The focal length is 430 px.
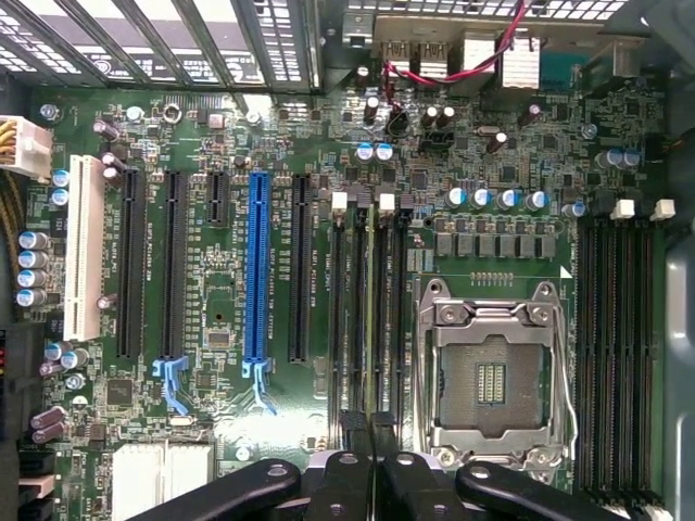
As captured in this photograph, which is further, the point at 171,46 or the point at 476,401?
the point at 476,401

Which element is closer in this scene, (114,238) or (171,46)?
(171,46)

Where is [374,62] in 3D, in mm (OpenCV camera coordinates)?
(14, -100, 210)

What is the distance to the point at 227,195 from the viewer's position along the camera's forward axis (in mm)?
210

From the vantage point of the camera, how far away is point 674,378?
0.212m

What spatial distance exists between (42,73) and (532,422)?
0.950ft

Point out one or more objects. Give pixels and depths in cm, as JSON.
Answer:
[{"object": "empty processor socket", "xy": [494, 373], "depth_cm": 21.2}]

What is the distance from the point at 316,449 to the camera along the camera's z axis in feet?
0.690

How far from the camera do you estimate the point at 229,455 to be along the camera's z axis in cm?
20.9

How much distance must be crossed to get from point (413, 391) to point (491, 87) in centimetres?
15.1

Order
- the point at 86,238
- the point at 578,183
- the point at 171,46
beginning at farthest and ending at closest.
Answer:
the point at 578,183 > the point at 86,238 > the point at 171,46

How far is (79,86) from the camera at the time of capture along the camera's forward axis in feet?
0.690

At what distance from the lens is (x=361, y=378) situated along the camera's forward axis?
0.689ft

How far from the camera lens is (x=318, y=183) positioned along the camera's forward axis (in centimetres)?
21.3

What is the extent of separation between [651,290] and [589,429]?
0.077m

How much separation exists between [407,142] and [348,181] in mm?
36

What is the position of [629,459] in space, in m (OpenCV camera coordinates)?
(0.142, 0.098, 0.213)

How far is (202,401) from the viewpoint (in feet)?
0.687
